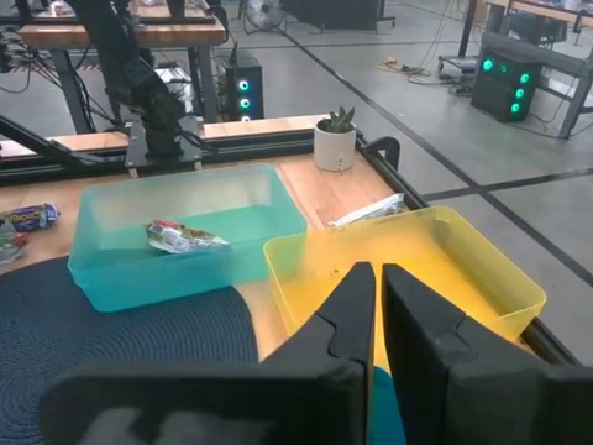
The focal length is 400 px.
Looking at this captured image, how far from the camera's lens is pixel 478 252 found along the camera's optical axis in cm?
46.6

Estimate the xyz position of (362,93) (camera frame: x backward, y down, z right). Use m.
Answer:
(-3.755, -1.237, 0.641)

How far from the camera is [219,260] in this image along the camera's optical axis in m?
0.461

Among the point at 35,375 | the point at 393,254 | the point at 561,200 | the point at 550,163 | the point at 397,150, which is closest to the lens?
the point at 35,375

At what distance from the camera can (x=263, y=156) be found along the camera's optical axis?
0.778 metres

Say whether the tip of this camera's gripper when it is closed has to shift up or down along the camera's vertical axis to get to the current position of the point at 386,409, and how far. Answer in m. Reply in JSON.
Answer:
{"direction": "down", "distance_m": 0.132}

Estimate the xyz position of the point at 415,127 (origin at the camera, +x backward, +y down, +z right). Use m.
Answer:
(-3.099, -0.757, 0.959)

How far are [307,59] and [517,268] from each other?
4746mm

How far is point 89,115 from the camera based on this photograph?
6.111ft

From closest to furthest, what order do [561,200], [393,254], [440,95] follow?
[393,254] < [561,200] < [440,95]

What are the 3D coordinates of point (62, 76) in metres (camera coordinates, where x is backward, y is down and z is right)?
(-1.780, -0.624, -0.989)

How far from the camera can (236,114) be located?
2.836 meters

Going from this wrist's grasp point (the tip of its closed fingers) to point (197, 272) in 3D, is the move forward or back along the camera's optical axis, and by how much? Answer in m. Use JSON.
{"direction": "forward", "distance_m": 0.354}

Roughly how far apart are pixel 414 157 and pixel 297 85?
1.730 meters

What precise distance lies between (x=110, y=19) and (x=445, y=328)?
654 millimetres

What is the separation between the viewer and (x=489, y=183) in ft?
7.865

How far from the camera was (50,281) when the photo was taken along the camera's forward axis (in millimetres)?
502

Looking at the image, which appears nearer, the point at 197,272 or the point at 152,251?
the point at 197,272

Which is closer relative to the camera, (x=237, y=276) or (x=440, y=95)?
(x=237, y=276)

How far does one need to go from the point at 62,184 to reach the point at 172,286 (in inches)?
14.27

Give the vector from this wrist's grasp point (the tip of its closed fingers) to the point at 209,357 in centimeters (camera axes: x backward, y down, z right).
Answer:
(-30.0, 11.7, -10.7)

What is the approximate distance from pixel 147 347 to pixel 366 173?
0.468m

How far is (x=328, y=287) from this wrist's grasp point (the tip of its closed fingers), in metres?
0.384

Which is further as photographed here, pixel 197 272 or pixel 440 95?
pixel 440 95

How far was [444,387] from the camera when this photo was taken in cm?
5.9

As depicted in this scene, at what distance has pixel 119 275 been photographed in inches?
16.91

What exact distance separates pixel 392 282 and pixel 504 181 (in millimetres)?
2678
